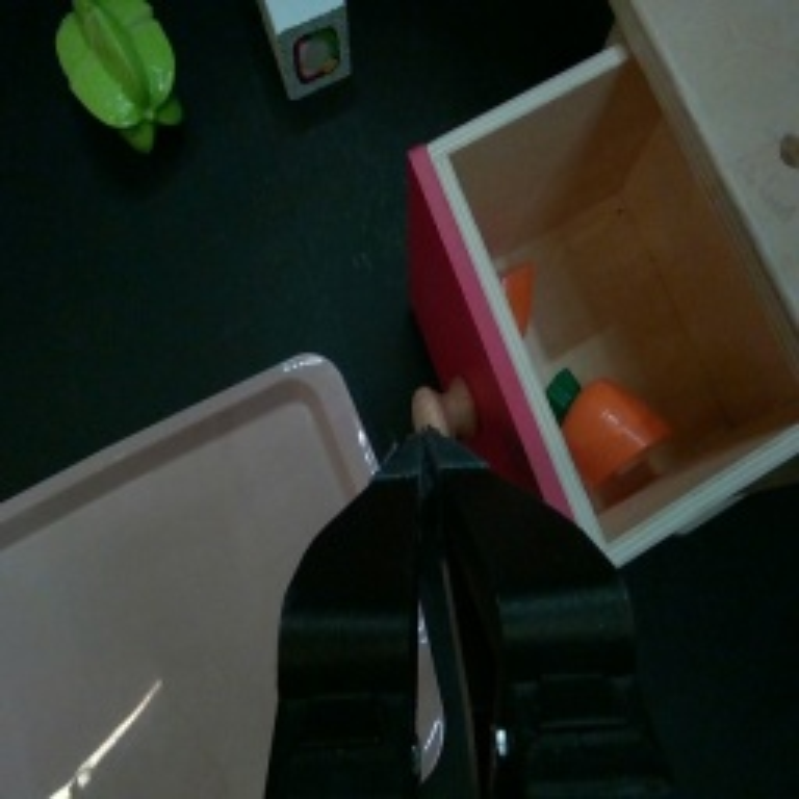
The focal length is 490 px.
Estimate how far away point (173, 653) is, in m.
0.20
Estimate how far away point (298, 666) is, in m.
0.07
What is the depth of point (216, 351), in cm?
22.5
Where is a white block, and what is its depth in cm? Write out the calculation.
Position in the image: (310, 39)
Edge pixels: (276, 49), (348, 49)
Span in the image = 348 - 276 = 72 px
True span ~ 3.6 cm
Distance from the camera = focal length * true span / span in the image = 490 * 3.6 / 72 = 24.5 cm
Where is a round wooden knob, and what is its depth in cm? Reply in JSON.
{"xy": [454, 413], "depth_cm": 17.3}
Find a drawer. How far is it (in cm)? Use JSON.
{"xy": [650, 276], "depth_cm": 23.2}
